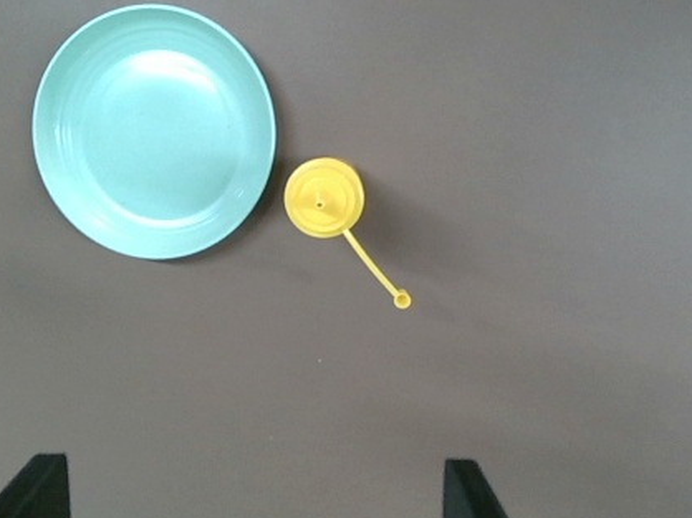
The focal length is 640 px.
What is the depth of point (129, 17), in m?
0.50
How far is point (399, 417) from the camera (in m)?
0.54
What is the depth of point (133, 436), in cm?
57.3
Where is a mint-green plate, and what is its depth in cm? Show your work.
Position in the image: (154, 111)
Edges: (153, 5), (153, 257)
Span in pixels = 257 − 5 = 252 px
True span ≈ 19.9 cm
Distance from the camera = focal length × true span / span in pixels = 640 × 19.9 / 252 = 50.5 cm
